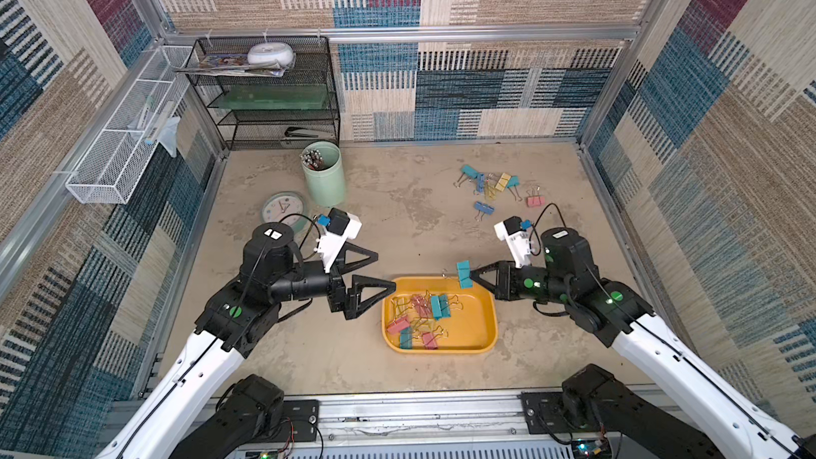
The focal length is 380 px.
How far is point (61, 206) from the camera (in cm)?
62.6
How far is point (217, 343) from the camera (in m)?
0.469
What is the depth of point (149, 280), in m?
0.898
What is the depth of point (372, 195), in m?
1.110
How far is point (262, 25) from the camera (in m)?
0.942
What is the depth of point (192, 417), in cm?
45.3
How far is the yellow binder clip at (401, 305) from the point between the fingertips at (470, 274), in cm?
21.3
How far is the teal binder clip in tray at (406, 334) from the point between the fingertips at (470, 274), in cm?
21.6
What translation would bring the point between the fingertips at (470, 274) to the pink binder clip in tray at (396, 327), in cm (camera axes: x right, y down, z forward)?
-14.4, 14.1, 9.7
